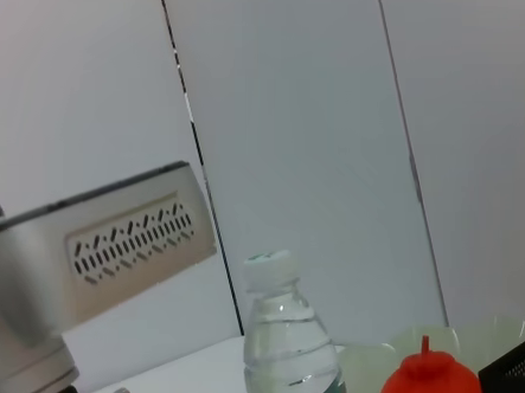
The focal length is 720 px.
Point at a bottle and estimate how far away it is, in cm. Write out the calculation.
Location: (293, 373)
Opposite edges: (246, 388), (339, 366)
Apparent size = sqrt((339 - 246)^2 + (388 - 366)^2) = 96 px
True size: about 5.8 cm
Depth = focal length * true size / apparent size = 720 * 5.8 / 96 = 43.5 cm
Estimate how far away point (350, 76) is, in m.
0.733
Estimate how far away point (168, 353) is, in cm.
97.0
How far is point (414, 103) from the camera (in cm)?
67.3
